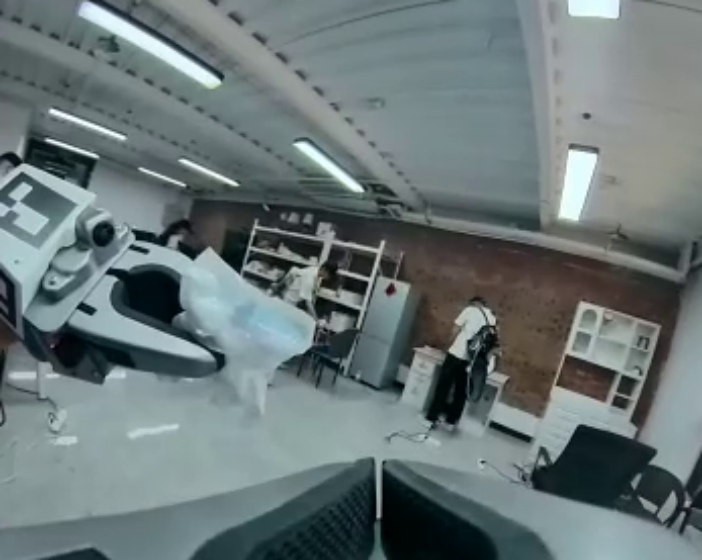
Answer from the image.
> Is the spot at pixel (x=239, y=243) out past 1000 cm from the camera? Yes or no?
No
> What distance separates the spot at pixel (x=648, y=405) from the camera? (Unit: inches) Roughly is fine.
108
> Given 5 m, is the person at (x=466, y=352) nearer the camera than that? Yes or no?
Yes
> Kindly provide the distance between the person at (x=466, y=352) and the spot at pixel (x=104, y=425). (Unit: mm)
3524
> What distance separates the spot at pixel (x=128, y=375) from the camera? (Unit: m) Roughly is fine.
2.64
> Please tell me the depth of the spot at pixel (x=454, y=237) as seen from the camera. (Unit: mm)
4789
